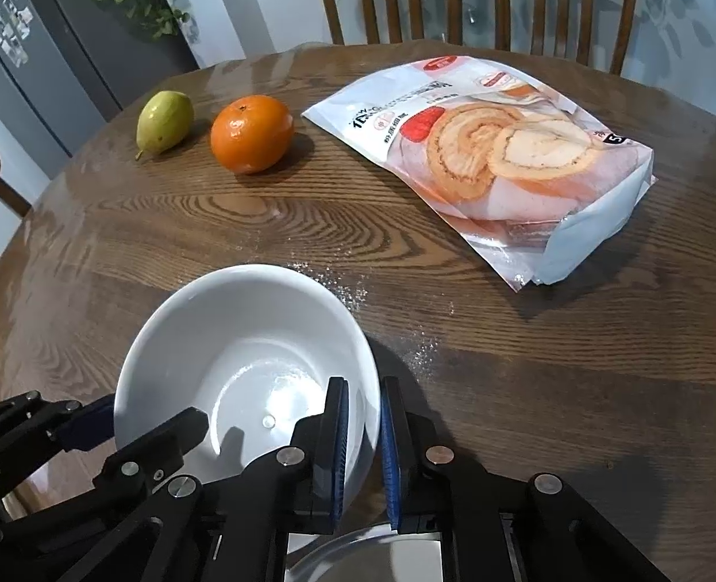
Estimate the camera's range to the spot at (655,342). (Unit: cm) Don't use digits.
fourteen centimetres
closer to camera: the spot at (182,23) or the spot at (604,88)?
the spot at (604,88)
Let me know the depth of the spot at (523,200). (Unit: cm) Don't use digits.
thirteen centimetres
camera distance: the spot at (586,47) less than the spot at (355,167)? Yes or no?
no
